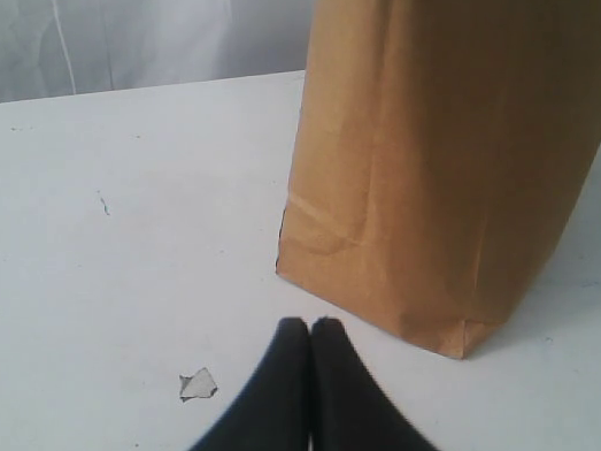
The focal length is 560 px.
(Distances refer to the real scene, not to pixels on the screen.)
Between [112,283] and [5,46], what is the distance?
0.414 meters

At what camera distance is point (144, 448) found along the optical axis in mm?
284

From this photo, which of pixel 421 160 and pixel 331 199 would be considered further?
pixel 331 199

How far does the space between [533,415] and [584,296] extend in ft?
0.421

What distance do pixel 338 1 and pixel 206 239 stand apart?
0.730ft

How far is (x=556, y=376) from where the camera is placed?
1.104 ft

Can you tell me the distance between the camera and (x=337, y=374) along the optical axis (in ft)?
0.302

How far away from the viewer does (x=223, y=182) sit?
1.679 ft

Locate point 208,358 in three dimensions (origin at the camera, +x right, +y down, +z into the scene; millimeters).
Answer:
(-54, 78, 335)

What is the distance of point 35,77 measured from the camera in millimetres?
680

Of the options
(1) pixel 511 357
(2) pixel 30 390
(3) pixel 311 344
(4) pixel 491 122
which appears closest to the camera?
(3) pixel 311 344

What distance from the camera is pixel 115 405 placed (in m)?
0.304

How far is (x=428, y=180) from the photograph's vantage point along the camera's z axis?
279 mm

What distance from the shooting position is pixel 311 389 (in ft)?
0.300

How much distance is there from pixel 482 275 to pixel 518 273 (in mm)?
26

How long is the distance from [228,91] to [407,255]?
1.490ft

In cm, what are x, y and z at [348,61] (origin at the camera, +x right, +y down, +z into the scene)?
(2.4, -8.1, 27.9)

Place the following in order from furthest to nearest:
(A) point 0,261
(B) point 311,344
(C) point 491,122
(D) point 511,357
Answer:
(A) point 0,261 > (D) point 511,357 > (C) point 491,122 > (B) point 311,344

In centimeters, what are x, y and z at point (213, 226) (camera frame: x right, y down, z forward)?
(-7.0, 0.0, 45.3)

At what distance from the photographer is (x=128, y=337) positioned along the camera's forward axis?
1.135 feet

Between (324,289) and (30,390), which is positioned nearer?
(30,390)

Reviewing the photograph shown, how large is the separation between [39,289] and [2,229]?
3.38 inches

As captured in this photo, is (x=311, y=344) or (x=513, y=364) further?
(x=513, y=364)
